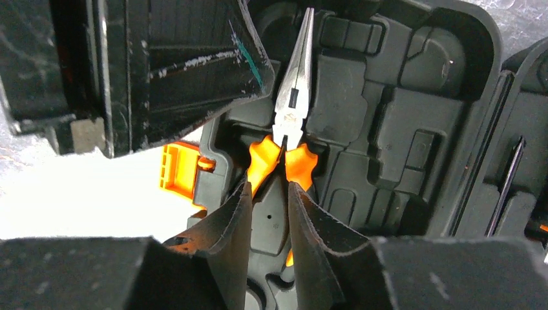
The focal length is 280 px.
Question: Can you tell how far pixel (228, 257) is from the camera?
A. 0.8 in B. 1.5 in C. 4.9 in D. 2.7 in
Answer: D.

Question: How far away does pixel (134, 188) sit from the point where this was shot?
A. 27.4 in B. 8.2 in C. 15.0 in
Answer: B.

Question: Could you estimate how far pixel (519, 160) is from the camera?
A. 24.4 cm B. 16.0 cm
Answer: B.

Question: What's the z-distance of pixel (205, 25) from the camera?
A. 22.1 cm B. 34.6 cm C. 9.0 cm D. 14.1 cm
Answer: C.

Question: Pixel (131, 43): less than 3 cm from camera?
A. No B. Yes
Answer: A.

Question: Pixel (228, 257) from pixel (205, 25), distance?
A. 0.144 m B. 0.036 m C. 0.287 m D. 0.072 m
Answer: D.

